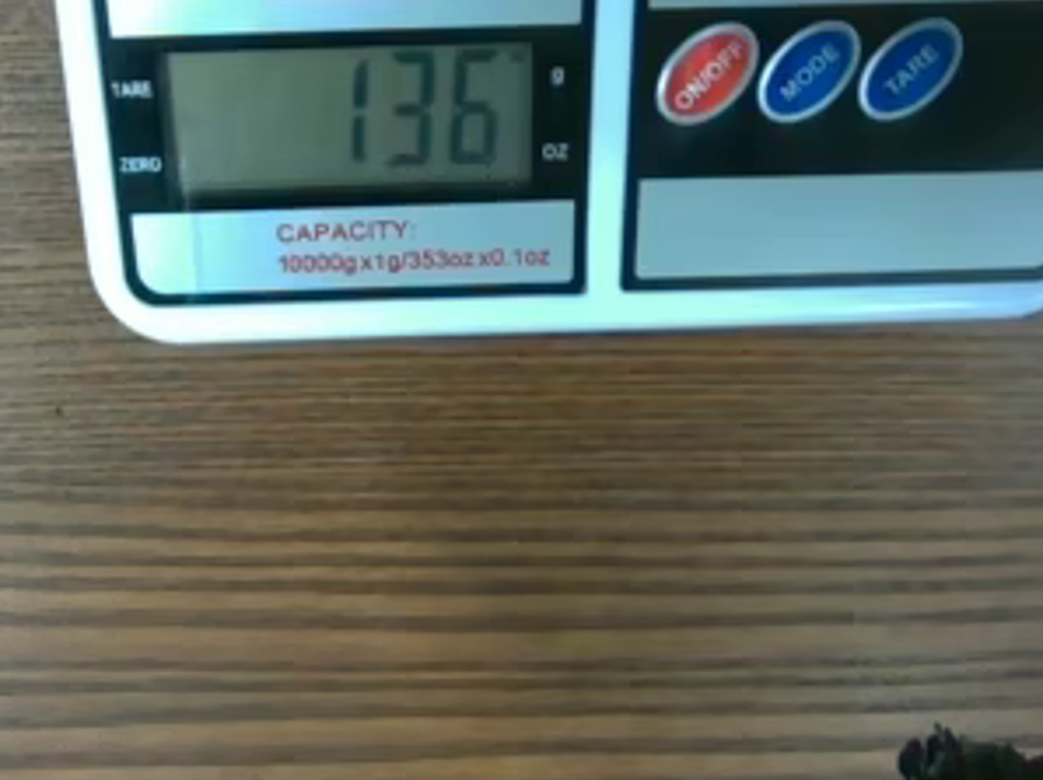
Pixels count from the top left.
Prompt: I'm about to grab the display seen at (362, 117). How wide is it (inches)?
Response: around 0.7 in

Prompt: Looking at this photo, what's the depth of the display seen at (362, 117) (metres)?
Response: around 0.160 m

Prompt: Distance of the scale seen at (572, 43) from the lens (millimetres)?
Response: around 156 mm

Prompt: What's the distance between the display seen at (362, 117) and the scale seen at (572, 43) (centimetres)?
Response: around 3.1 cm

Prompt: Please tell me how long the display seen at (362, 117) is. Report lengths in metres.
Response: around 0.050 m

